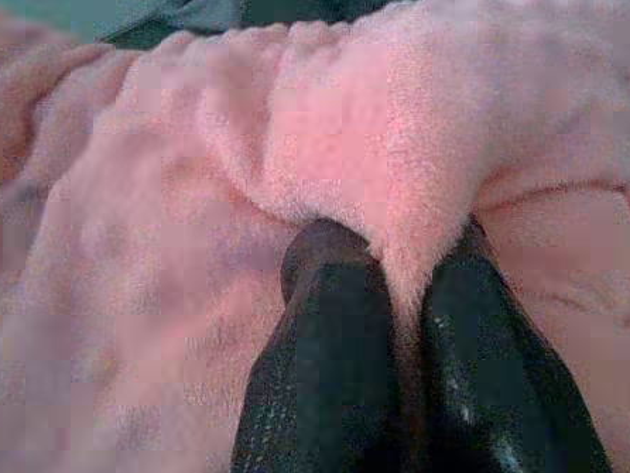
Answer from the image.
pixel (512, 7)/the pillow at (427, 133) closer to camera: the pillow at (427, 133)
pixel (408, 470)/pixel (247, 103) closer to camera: pixel (408, 470)
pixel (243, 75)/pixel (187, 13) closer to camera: pixel (243, 75)
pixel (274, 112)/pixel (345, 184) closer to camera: pixel (345, 184)
